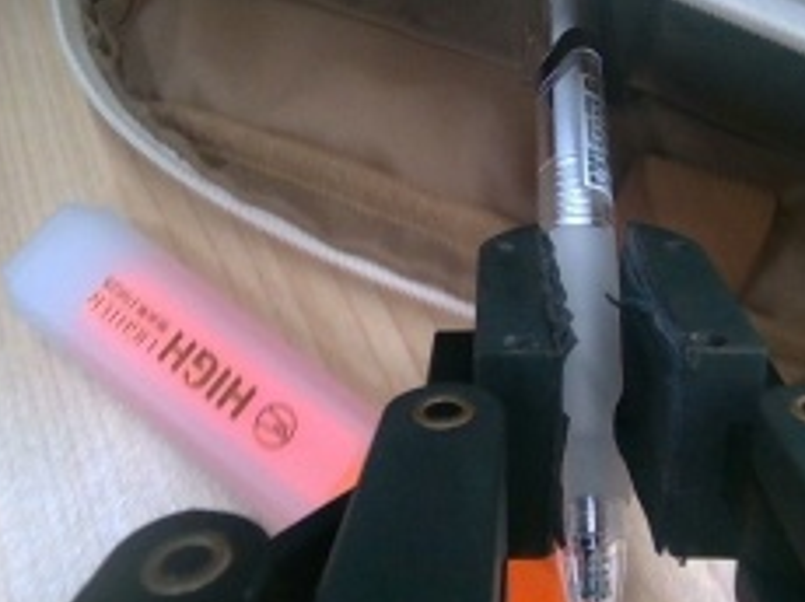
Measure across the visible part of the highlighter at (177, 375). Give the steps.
Real size: about 2.2 cm
Edges: (146, 412), (235, 309)
Apparent size = sqrt((235 - 146)^2 + (412 - 309)^2) = 136 px
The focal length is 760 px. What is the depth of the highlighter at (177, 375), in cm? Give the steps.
Depth = focal length * real size / apparent size = 760 * 2.2 / 136 = 12.3 cm
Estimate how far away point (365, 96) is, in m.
0.15
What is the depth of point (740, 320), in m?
0.08
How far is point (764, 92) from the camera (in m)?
0.14
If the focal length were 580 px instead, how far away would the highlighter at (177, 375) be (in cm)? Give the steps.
Depth = focal length * real size / apparent size = 580 * 2.2 / 136 = 9.4 cm
